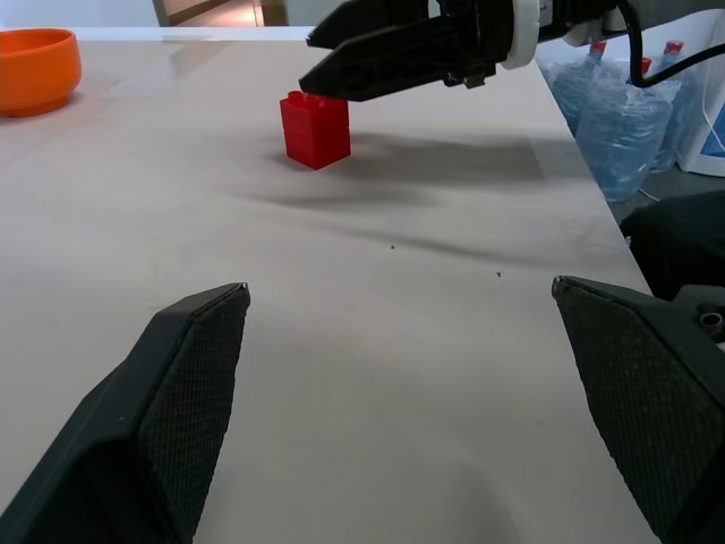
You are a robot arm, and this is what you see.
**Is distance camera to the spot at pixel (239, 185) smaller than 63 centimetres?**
Yes

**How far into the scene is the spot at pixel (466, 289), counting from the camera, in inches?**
7.4 inches or so.

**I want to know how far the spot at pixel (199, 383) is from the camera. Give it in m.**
0.073 metres, roughly.

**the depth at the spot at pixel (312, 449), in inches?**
About 5.3 inches from the camera.

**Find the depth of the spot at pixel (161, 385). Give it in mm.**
62 millimetres, roughly.

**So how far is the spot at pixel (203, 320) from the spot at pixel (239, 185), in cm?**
Close to 20.1 centimetres.

